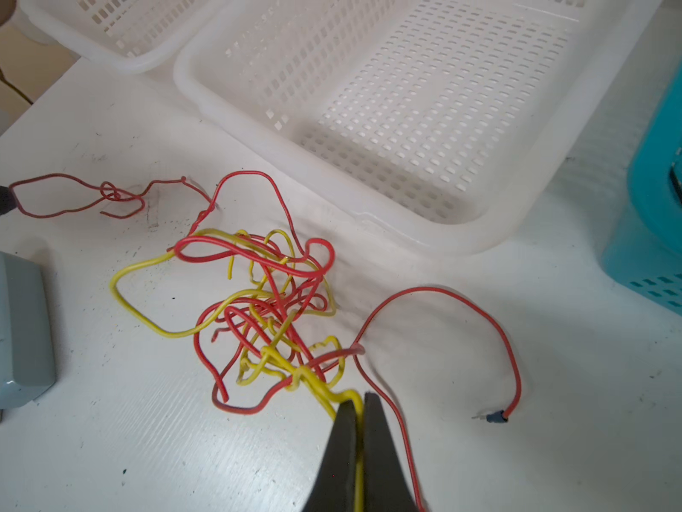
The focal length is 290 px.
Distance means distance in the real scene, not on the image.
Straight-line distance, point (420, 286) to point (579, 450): 0.13 meters.
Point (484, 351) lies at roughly 0.20 meters from the camera.
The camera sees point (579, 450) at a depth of 0.17 meters.
